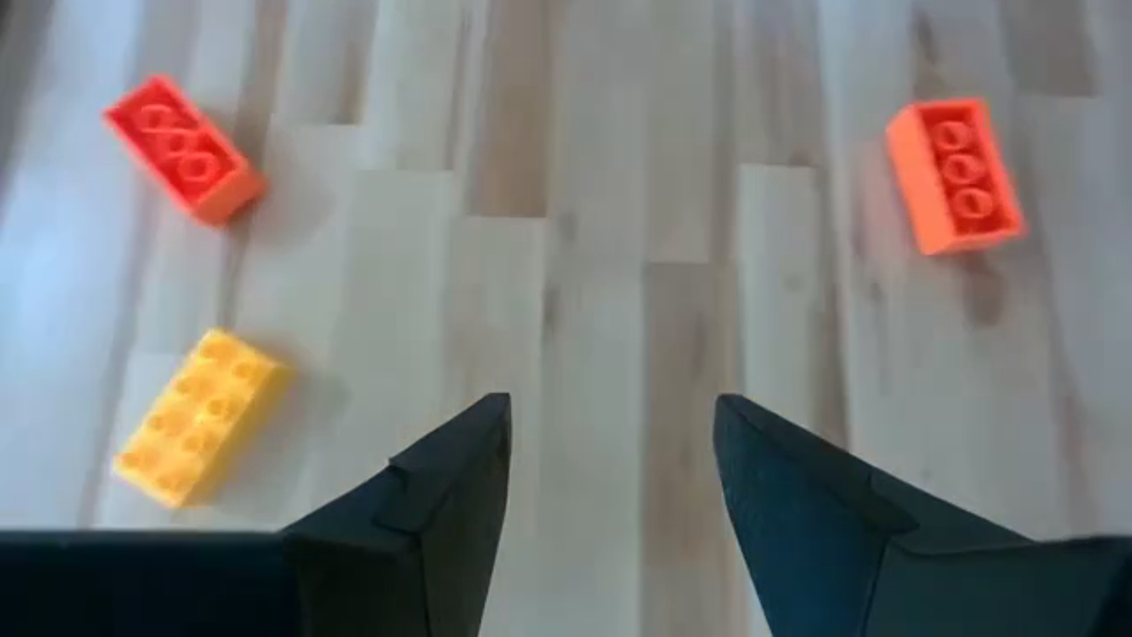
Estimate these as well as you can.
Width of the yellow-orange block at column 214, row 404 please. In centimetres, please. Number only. 3.6
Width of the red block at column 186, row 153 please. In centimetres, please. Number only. 3.3
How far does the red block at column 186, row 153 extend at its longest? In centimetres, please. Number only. 6.7
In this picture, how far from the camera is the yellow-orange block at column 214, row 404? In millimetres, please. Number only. 223
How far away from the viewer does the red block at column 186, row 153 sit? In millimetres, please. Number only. 246
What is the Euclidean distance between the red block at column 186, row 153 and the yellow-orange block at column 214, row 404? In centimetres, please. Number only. 11.1
